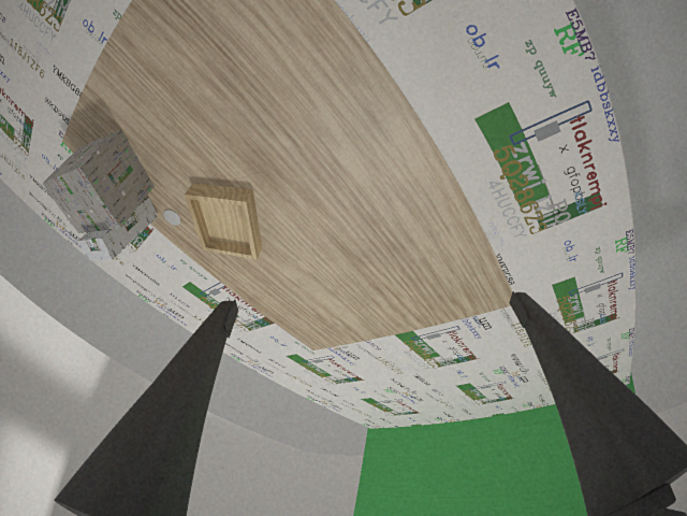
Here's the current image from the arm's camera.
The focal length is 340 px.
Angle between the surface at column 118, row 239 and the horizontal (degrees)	90
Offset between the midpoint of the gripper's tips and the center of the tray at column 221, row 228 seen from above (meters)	0.225
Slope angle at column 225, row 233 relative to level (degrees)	0
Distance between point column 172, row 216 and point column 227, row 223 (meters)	0.081
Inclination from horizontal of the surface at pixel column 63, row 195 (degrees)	0
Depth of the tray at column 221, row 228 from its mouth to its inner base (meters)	0.014
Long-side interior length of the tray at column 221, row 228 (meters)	0.074
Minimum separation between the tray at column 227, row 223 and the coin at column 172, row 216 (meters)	0.034
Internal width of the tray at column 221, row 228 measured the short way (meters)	0.060
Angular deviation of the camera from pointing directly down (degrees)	49
